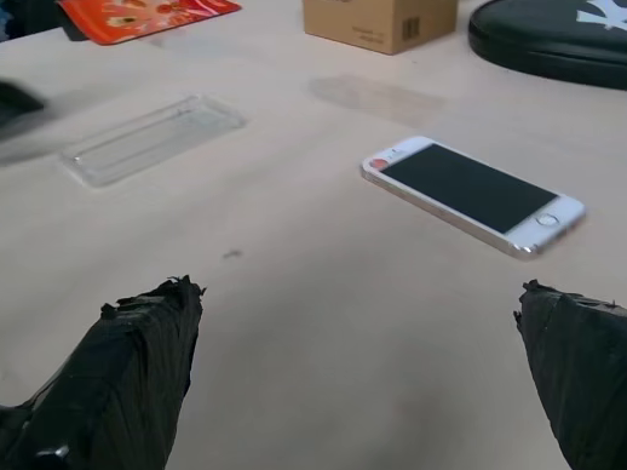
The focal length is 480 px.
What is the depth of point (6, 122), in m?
0.394
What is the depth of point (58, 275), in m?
0.237
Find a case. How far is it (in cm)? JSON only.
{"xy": [151, 137], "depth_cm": 35.3}
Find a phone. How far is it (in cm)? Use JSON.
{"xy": [472, 194], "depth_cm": 25.4}
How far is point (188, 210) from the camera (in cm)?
27.4
